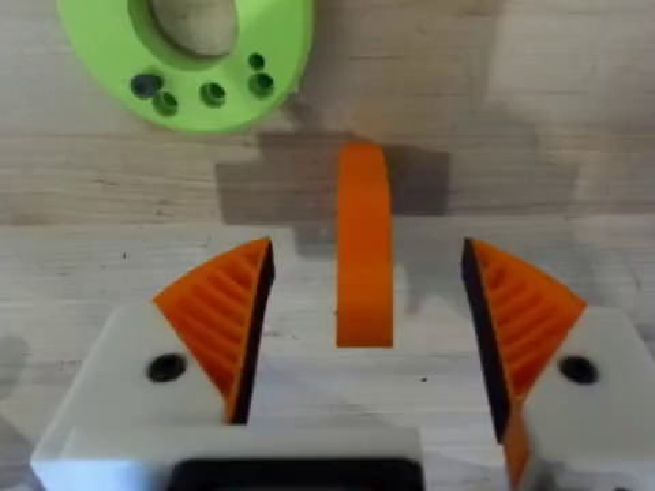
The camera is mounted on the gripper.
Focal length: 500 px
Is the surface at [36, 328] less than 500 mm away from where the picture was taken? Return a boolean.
True
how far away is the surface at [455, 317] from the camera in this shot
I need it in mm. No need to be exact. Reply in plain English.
275 mm from the camera.
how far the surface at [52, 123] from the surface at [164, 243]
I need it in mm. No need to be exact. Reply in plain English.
About 71 mm apart.
